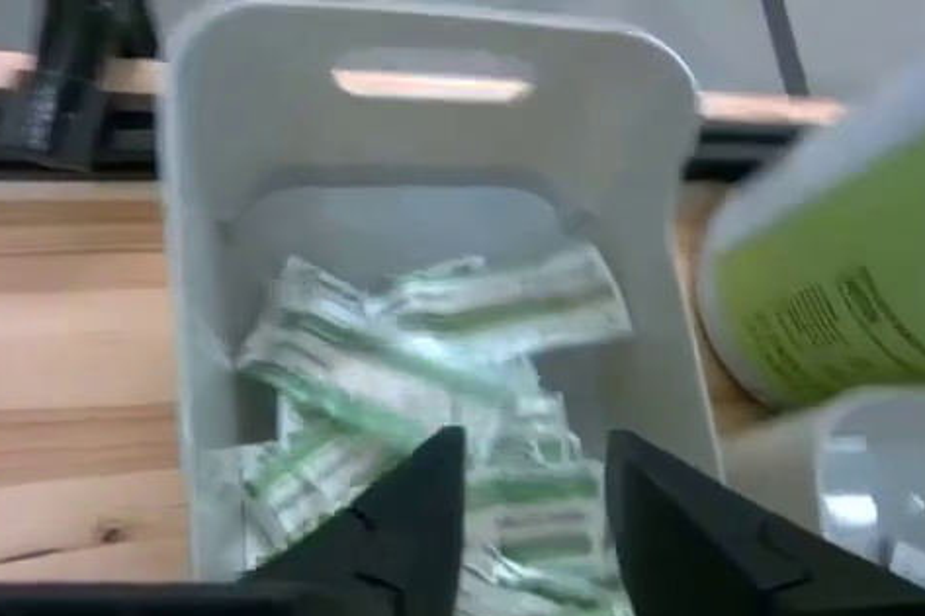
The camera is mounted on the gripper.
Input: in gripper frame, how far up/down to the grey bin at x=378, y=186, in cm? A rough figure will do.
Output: Up 4 cm.
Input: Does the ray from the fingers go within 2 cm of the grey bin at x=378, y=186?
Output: no
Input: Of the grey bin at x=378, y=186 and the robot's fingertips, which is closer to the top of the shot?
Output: The grey bin at x=378, y=186.
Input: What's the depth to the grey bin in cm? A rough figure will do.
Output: About 22 cm.
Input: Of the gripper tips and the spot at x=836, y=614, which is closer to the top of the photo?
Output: The gripper tips.
